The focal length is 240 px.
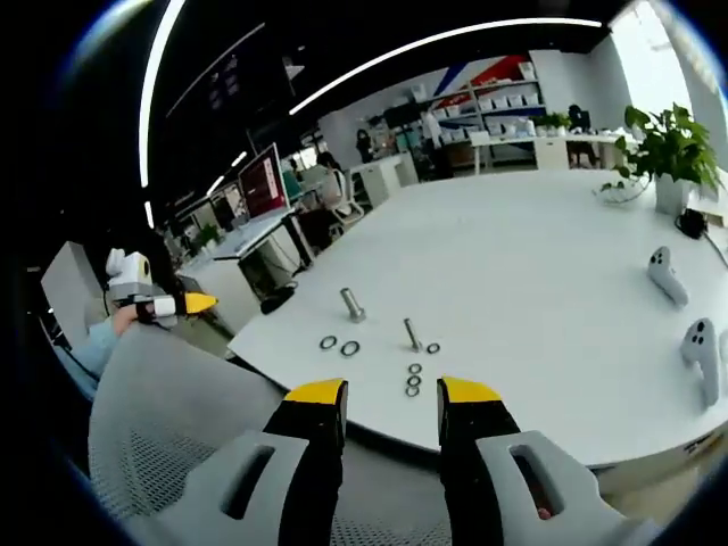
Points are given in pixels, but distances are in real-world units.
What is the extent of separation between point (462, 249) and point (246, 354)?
1.828 ft

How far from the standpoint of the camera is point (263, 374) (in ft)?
1.318

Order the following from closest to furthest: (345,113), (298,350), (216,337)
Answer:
1. (298,350)
2. (216,337)
3. (345,113)

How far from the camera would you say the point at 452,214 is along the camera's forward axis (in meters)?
0.747

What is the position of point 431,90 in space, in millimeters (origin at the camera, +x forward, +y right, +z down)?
(4577, 1254, -4523)

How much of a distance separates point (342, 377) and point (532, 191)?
2.796 ft

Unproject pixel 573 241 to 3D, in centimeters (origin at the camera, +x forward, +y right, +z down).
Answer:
(40.6, 43.0, -7.1)

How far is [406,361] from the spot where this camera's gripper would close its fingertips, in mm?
216

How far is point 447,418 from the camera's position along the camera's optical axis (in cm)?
7.4

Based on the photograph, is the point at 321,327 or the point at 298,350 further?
the point at 321,327

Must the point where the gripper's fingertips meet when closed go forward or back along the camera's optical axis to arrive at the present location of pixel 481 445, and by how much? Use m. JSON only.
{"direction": "back", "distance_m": 0.074}

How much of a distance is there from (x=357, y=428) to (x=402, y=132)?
185.20 inches

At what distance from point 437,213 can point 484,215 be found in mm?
183

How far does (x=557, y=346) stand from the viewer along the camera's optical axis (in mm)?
245

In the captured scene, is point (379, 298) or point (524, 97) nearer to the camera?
point (379, 298)

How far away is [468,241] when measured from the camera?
561mm

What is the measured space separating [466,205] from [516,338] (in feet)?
1.973

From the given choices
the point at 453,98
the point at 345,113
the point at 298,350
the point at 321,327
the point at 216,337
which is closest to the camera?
the point at 298,350

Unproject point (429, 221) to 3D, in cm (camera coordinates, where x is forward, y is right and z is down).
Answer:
(76.0, 15.8, -17.0)

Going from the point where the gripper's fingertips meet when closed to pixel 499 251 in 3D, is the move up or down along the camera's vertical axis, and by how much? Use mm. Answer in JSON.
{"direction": "up", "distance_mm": 103}

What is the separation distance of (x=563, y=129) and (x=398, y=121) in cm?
285.9

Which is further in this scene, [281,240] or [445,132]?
[445,132]

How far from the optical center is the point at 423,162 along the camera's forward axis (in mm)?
4247

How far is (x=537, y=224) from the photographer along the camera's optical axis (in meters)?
0.518

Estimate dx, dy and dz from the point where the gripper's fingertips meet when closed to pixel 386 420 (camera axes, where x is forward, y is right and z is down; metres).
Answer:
(0.129, -0.005, 0.125)

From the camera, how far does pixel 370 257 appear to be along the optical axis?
26.36 inches

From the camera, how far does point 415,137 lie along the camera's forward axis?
399.4cm
